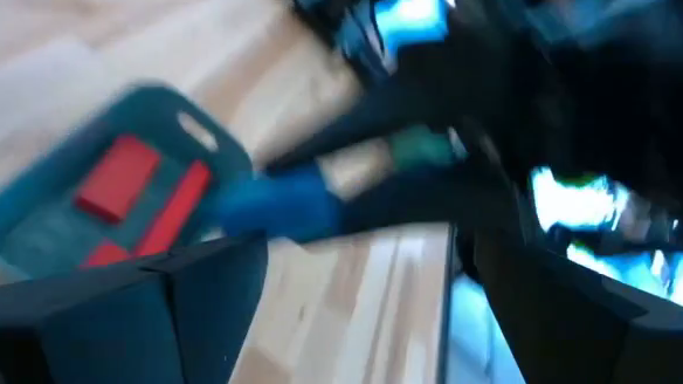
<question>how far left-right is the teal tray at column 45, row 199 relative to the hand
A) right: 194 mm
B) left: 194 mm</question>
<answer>B</answer>
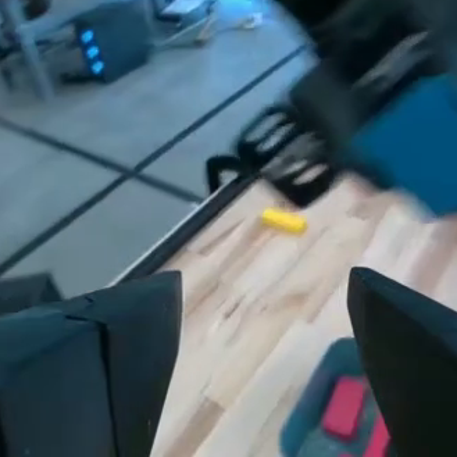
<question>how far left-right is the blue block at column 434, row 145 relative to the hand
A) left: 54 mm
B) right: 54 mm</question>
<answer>B</answer>
